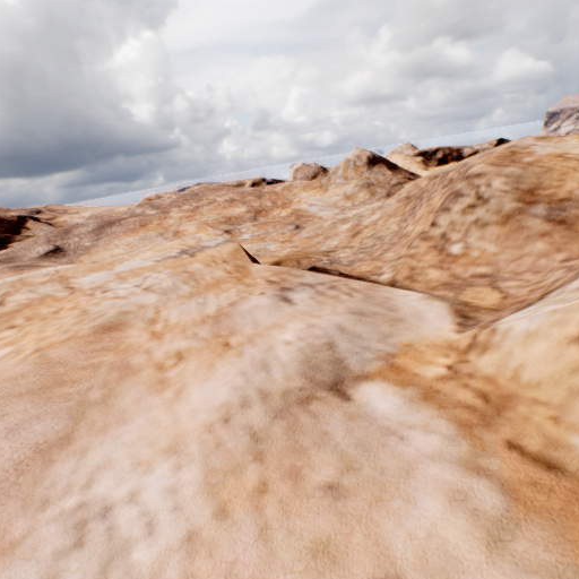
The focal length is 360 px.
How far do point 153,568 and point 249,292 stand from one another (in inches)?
143

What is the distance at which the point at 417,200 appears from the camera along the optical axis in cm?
810

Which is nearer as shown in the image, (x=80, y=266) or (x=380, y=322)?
(x=380, y=322)

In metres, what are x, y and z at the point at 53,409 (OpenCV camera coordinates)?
(-2.14, 1.09, 3.14)

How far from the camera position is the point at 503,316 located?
149 inches

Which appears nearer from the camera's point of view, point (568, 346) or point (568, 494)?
point (568, 494)

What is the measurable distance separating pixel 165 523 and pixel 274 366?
61.7 inches

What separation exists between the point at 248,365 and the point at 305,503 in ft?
5.00

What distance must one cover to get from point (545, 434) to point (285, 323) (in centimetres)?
251

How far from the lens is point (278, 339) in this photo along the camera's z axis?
12.6 ft

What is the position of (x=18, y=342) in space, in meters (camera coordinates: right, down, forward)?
(-3.46, 0.67, 4.40)

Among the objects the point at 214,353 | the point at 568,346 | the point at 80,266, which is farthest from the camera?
the point at 80,266

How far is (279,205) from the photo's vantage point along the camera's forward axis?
70.8 feet

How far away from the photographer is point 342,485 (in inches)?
86.3

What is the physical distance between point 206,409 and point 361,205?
710 inches

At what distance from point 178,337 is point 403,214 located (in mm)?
6166

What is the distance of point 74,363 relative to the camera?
380cm

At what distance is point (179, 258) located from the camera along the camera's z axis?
7.03m

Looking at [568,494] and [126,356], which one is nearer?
[568,494]

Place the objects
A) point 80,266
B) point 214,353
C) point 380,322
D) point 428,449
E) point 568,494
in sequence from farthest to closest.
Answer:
point 80,266
point 380,322
point 214,353
point 428,449
point 568,494

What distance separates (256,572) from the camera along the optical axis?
1.79 m

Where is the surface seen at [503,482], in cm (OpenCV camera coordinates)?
(115, 104, 204)

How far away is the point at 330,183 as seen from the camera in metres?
23.8
